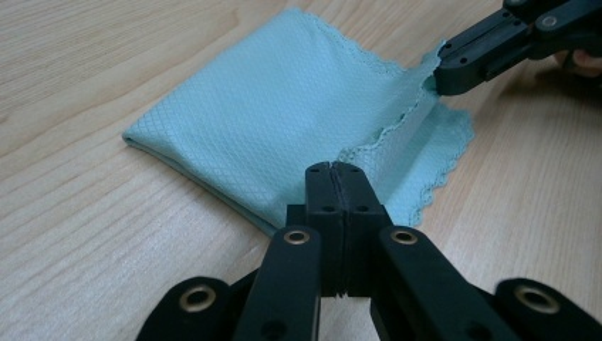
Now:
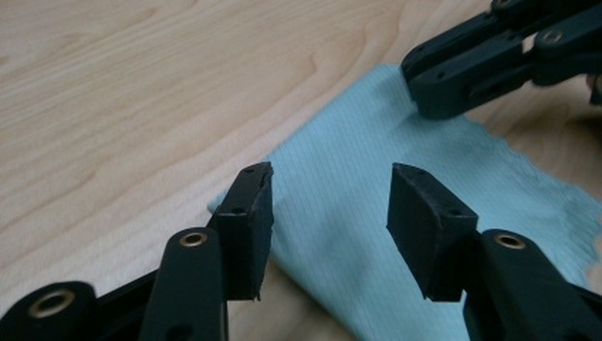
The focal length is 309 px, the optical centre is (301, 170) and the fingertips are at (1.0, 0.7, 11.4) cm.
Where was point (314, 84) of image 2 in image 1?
[237, 35]
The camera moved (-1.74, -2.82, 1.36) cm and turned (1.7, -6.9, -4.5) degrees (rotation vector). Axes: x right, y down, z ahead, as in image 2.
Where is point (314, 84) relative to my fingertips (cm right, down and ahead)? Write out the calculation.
Same point in image 1: (237, 35)
Lens distortion: small
Without the rotation = (237, 35) rotated by (-1.7, 6.9, 4.5) degrees = (286, 45)
Parallax in y = 45 - 84 = -39 px
Pixels from centre = 45 - 170 = -125 px
Depth = (focal length × move down - pixels from centre × move ahead) / parallax = (309 × (-2.82) - (-125) × 1.36) / (-39) = (-871.38 - (-170)) / (-39) = -701.38 / (-39) = 18.0 cm
Right of the camera = (x - centre x) × depth / focal length = (314 - 301) × 18.0 / 309 = 0.8 cm
Down from the camera = (y - centre y) × depth / focal length = (84 - 170) × 18.0 / 309 = -5.0 cm
From the fingertips = (right, down, depth) - fingertips = (0.8, -5.0, 18.0) - (1.0, 0.7, 11.4) = (-0.2, -5.7, 6.6) cm
Would the fingertips close on that exact spot? no
